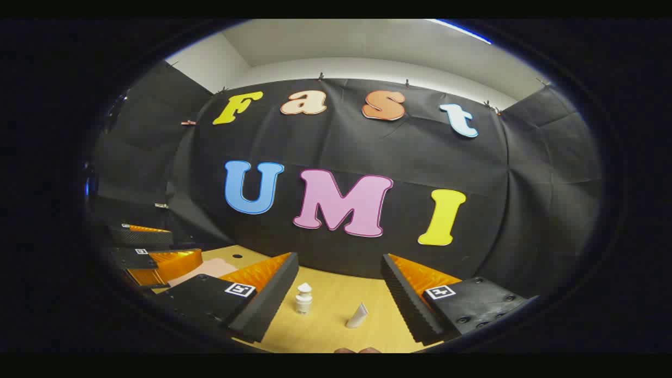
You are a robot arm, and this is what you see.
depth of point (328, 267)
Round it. Roughly 29 in.
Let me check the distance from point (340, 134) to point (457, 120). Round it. Straight line: 27 in.
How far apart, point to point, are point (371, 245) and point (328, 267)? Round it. About 9 in, straight-line.
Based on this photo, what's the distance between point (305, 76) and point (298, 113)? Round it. Roughly 24 in.
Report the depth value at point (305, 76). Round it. Around 43 in.
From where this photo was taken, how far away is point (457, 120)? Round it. Maybe 29 in.
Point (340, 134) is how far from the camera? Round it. Close to 31 in.
